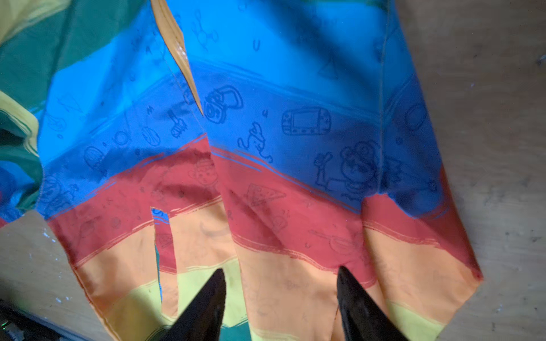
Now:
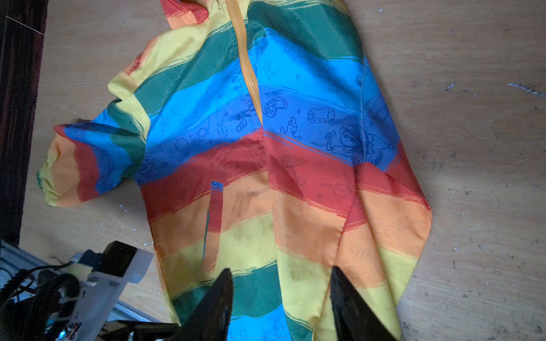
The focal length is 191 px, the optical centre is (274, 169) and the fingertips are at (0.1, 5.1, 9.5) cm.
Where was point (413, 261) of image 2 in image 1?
[438, 327]
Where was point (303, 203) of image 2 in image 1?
[283, 258]
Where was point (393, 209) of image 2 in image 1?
[418, 262]
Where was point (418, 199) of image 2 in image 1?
[461, 257]
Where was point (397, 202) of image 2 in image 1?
[426, 253]
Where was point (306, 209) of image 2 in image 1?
[288, 266]
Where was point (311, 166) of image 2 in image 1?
[294, 204]
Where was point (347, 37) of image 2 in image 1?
out of view
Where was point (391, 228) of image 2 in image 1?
[413, 286]
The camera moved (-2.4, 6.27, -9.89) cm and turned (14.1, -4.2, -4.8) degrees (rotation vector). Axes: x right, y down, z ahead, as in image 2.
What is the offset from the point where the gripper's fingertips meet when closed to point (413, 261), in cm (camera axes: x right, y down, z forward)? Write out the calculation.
Same point in image 1: (438, 327)
Lens distortion: small
Corrected for the turn = (438, 327) rotated by (-14.1, 4.2, 4.8) degrees = (504, 473)
Shift in y = 473 - 261 = 212 px
Pixels from centre = 473 - 169 = 304 px
Depth = (focal length × move down - pixels from centre × move ahead) / shift = (191 × 6.27 - 304 × (-9.89)) / 212 = (1197.57 - (-3006.56)) / 212 = 4204.13 / 212 = 19.8 cm
Right of the camera ≈ 14.3 cm
Down from the camera ≈ 9.0 cm
Offset = (right, down, depth) - fingertips = (14.3, 9.0, 19.8) - (0.1, 5.1, 9.5) = (14.2, 3.9, 10.3) cm
Would closing now pinch that exact spot? no
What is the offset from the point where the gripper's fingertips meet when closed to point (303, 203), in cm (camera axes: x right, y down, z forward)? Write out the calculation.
Same point in image 1: (283, 258)
Lens distortion: small
Corrected for the turn = (283, 258) rotated by (-14.1, 4.2, 4.8) degrees = (289, 326)
Shift in y = 326 - 203 = 123 px
Pixels from centre = 326 - 169 = 157 px
Depth = (focal length × move down - pixels from centre × move ahead) / shift = (191 × 6.27 - 157 × (-9.89)) / 123 = (1197.57 - (-1552.73)) / 123 = 2750.3 / 123 = 22.4 cm
Right of the camera ≈ 3.3 cm
Down from the camera ≈ 3.7 cm
Offset = (right, down, depth) - fingertips = (3.3, 3.7, 22.4) - (0.1, 5.1, 9.5) = (3.2, -1.4, 12.9) cm
Would closing now pinch that exact spot? no
